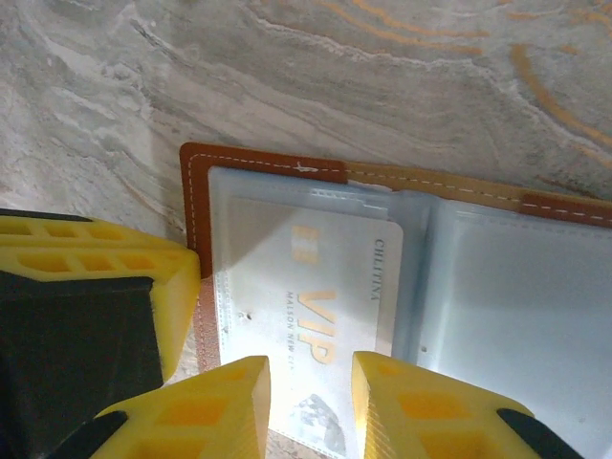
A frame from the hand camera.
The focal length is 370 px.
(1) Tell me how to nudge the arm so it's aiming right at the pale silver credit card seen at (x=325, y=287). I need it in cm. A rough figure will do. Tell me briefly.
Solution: It needs 0 cm to the right and 1 cm up.
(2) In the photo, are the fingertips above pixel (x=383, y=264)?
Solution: No.
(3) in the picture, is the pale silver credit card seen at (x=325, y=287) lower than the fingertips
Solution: No.
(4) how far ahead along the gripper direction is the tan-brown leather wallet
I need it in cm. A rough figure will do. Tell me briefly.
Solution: Around 5 cm forward.
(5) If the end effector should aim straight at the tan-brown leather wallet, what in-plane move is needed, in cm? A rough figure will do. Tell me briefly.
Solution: Shift 4 cm to the left and 3 cm up.
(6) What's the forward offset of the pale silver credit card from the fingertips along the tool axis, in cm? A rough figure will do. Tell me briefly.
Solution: 2 cm or so.
